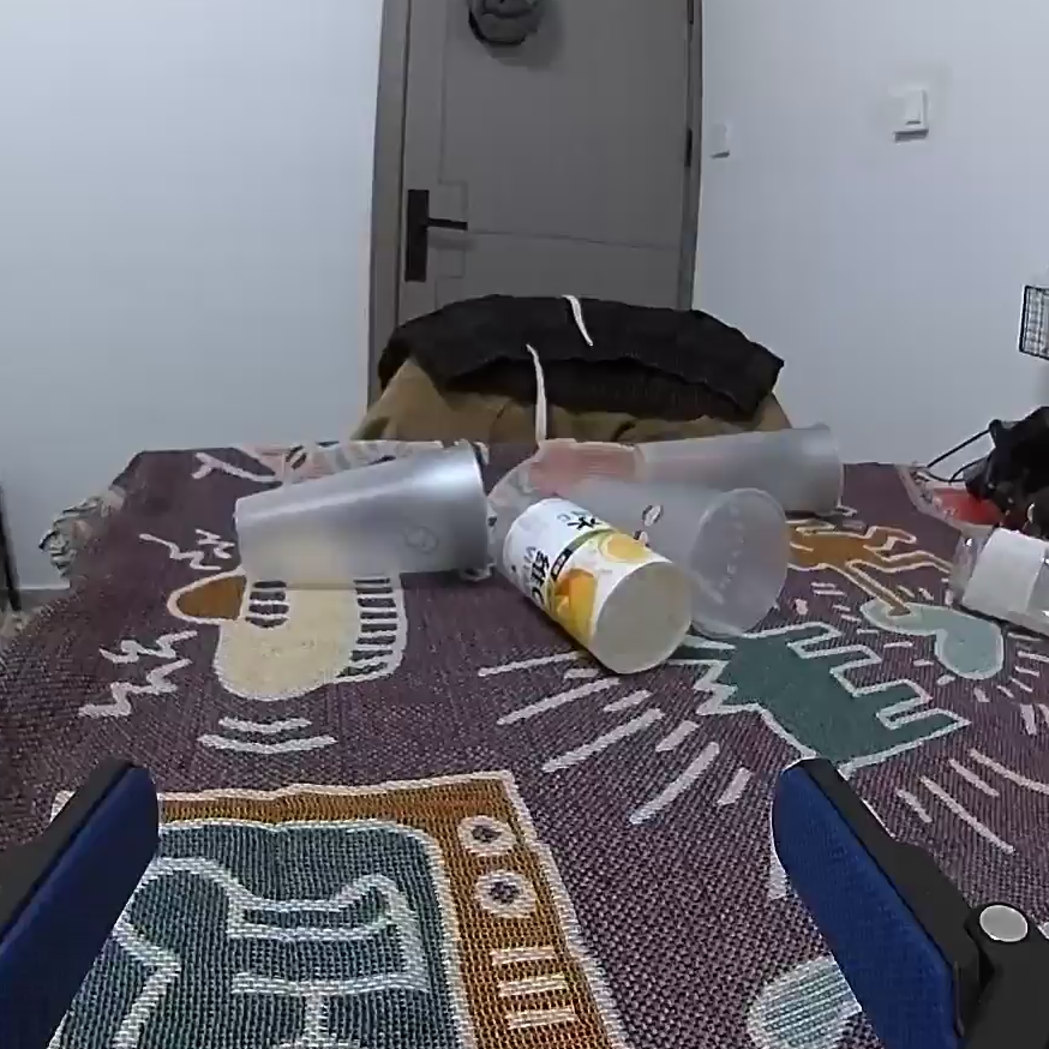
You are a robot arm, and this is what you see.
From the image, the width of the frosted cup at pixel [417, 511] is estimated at 6.8 cm.
